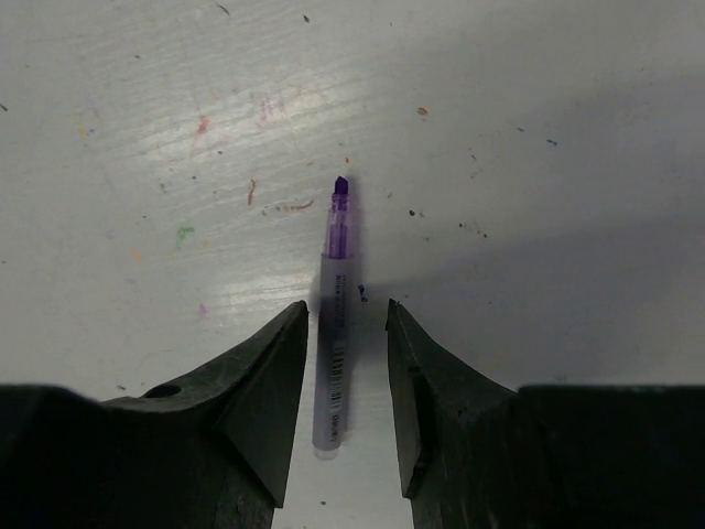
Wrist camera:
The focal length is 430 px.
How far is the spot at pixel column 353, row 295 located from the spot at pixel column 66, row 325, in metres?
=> about 0.123 m
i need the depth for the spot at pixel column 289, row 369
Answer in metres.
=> about 0.119 m
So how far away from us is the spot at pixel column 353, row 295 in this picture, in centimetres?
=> about 15.3 cm
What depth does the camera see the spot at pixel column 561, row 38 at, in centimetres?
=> about 12.1 cm
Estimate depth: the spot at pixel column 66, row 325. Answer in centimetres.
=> about 17.9 cm
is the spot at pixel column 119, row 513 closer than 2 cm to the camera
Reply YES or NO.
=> NO
